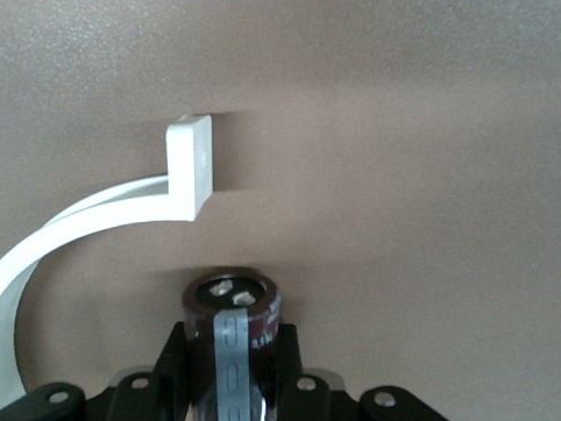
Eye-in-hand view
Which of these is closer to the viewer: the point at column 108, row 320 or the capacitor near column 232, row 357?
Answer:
I'd say the capacitor near column 232, row 357.
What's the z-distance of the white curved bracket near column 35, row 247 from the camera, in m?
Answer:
Estimated at 0.127 m.
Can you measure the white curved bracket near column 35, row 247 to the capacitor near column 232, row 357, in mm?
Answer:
Somewhere around 65 mm.
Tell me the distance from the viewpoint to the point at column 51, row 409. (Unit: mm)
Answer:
It's 106 mm away.
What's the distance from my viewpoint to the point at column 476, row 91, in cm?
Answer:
About 13.3 cm from the camera.
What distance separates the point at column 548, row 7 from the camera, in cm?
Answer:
It's roughly 12.4 cm from the lens.
